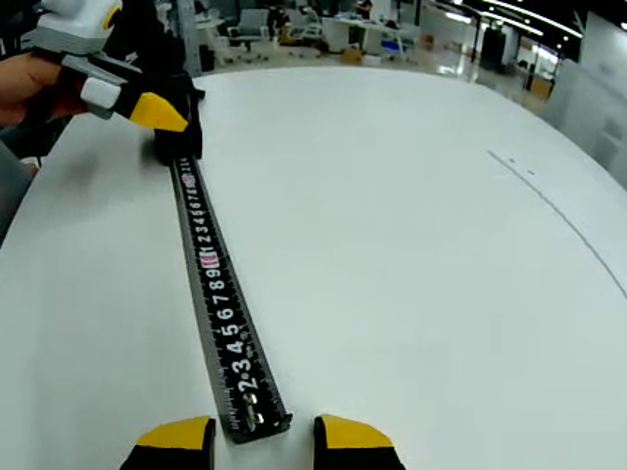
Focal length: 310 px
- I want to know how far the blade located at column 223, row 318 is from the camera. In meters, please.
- 0.15 m
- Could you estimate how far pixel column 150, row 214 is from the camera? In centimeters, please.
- 22 cm
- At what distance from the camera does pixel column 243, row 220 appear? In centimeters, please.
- 22 cm
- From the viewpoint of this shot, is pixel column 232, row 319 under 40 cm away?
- yes
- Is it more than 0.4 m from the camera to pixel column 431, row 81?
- yes
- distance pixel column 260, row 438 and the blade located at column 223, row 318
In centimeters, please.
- 6 cm
